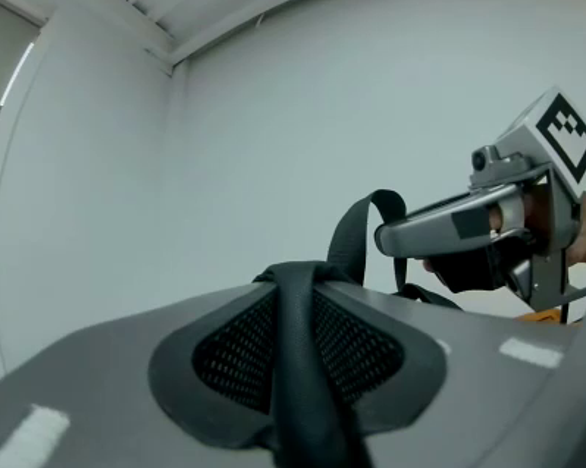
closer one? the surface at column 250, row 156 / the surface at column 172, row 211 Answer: the surface at column 250, row 156
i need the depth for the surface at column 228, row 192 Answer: about 124cm
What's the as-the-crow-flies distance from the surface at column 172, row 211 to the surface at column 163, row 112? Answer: about 81cm
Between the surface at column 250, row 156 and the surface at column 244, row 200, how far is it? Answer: about 25cm
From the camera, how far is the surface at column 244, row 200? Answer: about 119cm
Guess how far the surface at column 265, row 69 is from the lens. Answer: about 116cm
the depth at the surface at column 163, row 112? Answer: about 142cm
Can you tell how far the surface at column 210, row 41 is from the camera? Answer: about 138cm
